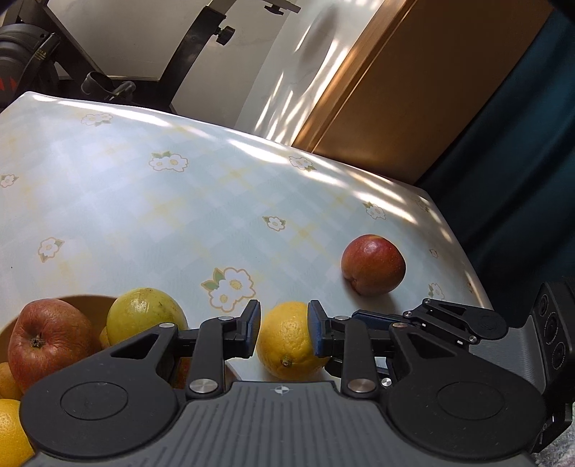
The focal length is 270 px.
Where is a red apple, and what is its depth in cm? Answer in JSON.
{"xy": [374, 264], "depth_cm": 25.1}
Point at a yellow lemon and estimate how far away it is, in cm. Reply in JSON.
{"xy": [288, 338], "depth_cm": 14.5}
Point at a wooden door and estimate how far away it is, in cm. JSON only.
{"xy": [395, 108], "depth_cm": 41.6}
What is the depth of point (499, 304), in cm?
47.0
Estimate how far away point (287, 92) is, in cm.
60.8
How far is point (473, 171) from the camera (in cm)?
51.7
